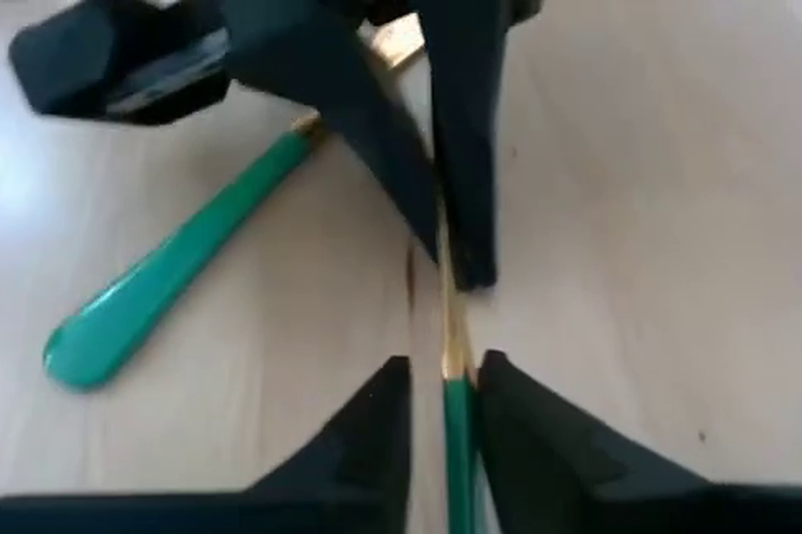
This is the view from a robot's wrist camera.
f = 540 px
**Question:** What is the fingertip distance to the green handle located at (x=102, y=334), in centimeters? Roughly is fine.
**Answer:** 9

